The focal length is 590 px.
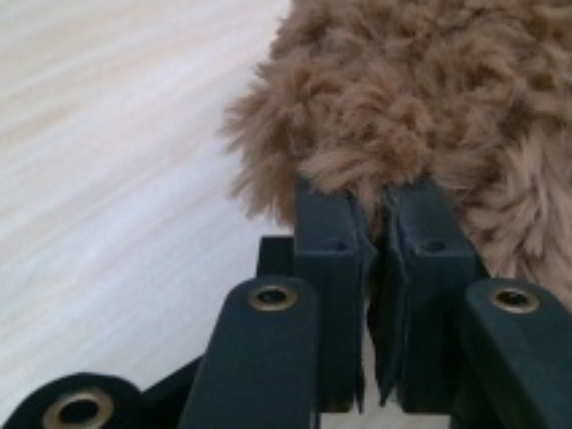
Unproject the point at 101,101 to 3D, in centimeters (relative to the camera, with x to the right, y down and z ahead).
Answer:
(-7.9, -4.9, 25.1)

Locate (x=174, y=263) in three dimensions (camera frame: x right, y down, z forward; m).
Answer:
(-0.041, 0.017, 0.217)

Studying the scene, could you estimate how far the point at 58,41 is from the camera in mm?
265

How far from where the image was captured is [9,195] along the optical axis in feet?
0.742

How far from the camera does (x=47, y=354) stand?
0.199 meters

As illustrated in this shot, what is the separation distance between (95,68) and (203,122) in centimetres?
5.6

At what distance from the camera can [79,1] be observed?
0.916 feet

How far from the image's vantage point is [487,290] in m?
0.074

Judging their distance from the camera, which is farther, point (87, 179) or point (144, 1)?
point (144, 1)

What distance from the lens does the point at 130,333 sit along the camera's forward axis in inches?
8.03

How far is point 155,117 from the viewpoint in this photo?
0.816 feet

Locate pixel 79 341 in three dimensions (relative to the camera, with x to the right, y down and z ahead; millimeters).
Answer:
(-69, 42, 202)

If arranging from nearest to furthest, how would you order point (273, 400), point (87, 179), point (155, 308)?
point (273, 400)
point (155, 308)
point (87, 179)

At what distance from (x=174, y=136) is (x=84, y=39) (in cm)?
7.0

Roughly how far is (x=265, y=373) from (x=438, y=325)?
0.029m

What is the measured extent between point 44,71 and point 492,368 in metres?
0.244

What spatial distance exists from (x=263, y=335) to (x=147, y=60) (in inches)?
8.70

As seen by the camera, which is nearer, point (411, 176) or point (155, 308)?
point (411, 176)

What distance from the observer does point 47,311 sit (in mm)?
206

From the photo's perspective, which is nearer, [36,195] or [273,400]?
[273,400]

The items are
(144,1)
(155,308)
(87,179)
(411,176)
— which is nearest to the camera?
(411,176)

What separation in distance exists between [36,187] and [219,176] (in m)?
0.070

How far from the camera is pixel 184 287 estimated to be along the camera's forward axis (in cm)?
21.4
